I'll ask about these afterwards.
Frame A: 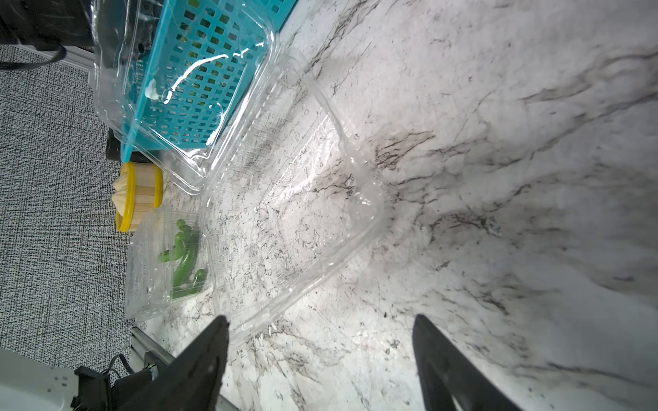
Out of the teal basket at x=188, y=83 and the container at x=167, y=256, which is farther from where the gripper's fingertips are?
the container
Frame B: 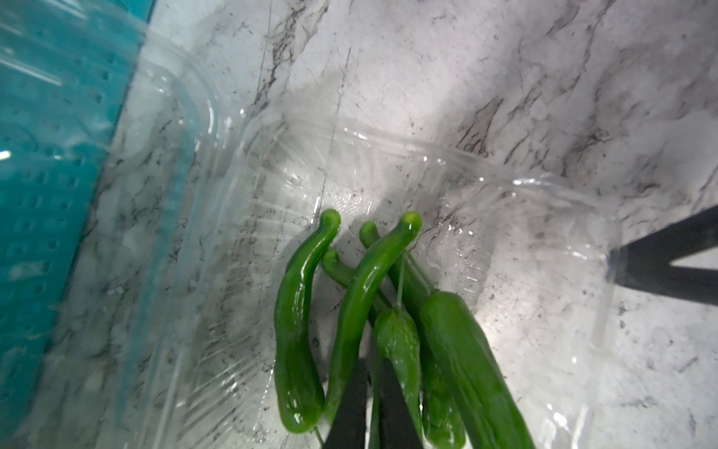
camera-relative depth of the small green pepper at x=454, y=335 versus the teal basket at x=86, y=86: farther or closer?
closer
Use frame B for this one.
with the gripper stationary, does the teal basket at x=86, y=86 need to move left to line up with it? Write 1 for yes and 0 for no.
0
